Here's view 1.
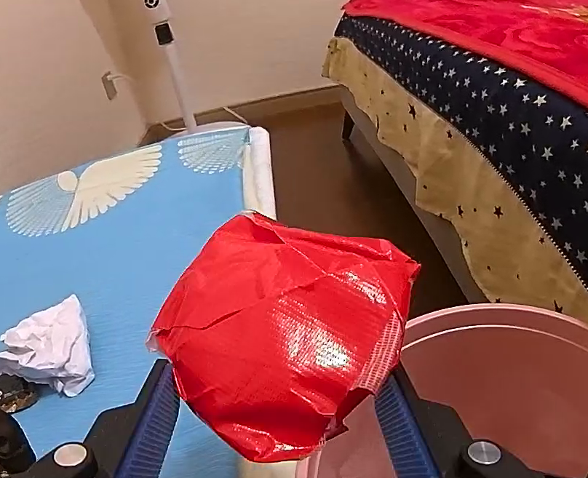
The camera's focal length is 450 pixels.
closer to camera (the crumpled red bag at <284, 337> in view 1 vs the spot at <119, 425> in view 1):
the spot at <119, 425> in view 1
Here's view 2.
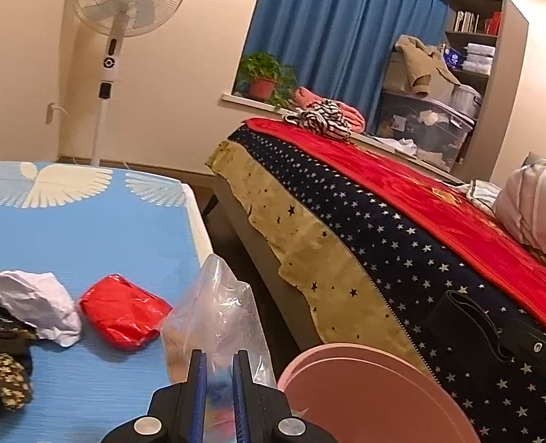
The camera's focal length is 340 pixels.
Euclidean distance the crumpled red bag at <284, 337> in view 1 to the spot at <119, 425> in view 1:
4.8 cm
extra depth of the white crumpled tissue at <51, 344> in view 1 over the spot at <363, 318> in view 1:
18.0 cm
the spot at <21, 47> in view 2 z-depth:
65.4 cm
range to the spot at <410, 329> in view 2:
40.4 cm
